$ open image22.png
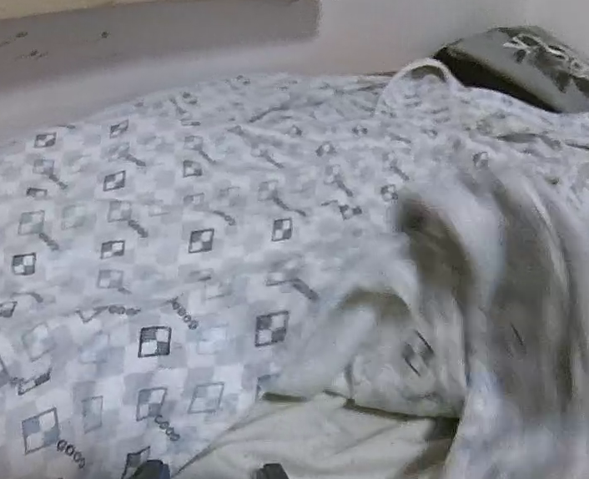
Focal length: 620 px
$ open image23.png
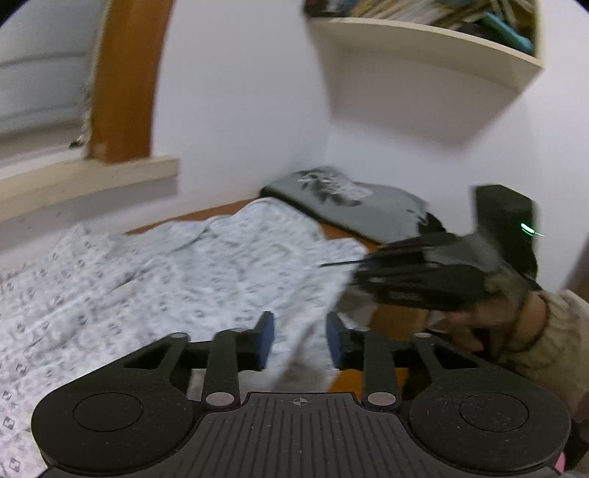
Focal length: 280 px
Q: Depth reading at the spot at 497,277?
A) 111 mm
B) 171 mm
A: B
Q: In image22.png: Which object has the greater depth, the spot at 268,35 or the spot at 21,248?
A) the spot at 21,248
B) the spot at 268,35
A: B
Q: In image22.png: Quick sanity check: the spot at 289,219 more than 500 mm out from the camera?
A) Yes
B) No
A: B
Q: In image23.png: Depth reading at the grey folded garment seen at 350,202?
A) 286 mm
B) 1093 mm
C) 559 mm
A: C
